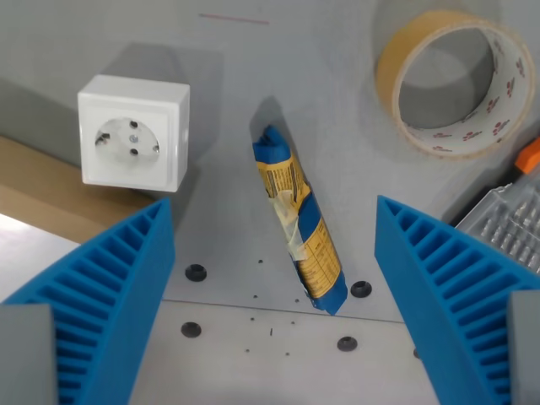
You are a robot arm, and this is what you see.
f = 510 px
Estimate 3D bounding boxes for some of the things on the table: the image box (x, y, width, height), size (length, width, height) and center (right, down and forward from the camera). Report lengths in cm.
tan tape roll: [376, 10, 160, 149]; [8.7, 8.2, 4.8]; [11.5, -7.7, 33.0] cm
white power socket: [78, 75, 112, 117]; [6.4, 6.2, 4.7]; [-8.7, -4.7, 34.2] cm
blue and yellow wrapper: [253, 127, 95, 188]; [14.9, 3.0, 3.6]; [2.5, 1.5, 38.2] cm

